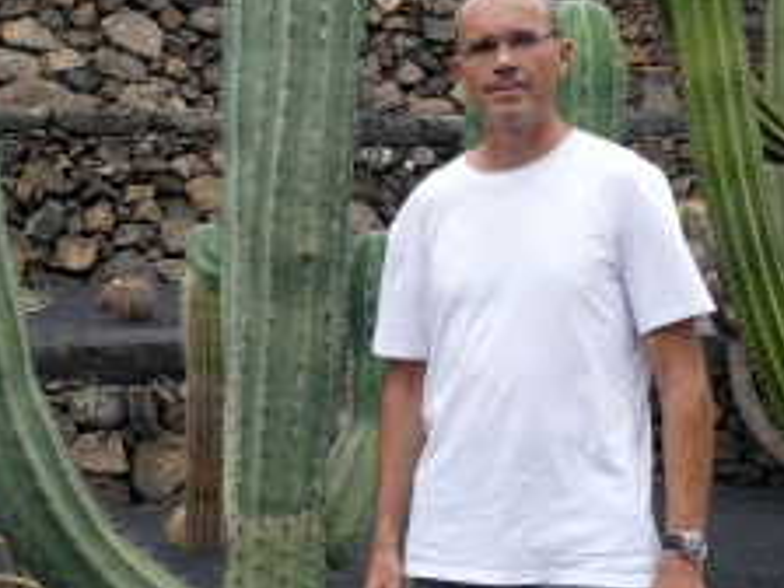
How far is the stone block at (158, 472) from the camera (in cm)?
625.0
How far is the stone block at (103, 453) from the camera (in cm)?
615.6
